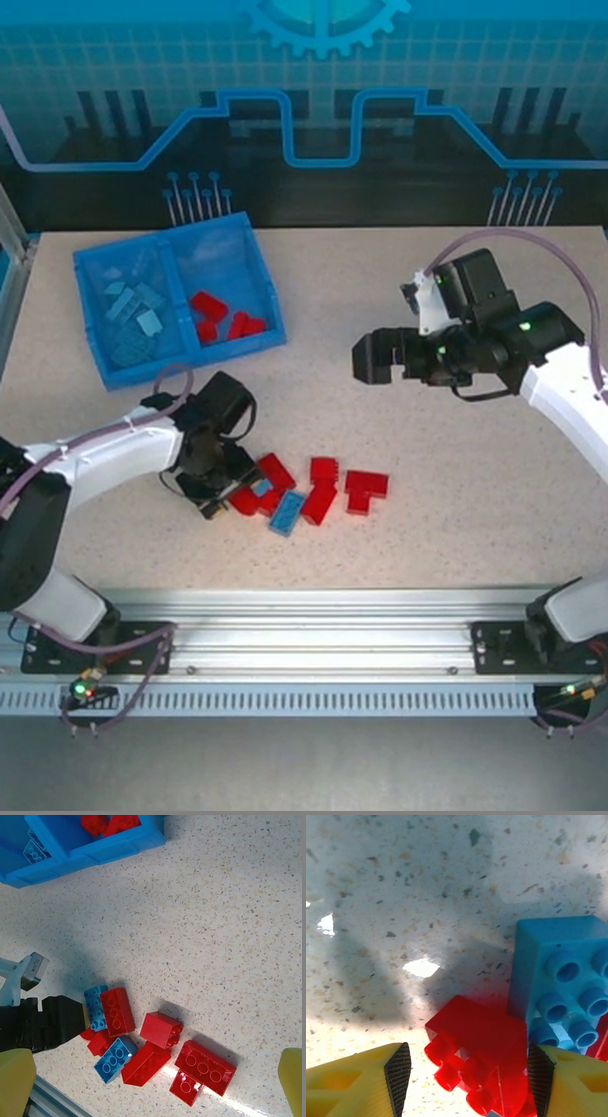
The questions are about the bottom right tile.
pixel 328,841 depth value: 6.6 cm
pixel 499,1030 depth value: 8.4 cm
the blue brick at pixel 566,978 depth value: 7.6 cm
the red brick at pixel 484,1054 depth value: 7.8 cm
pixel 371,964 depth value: 8.7 cm
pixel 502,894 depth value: 8.0 cm
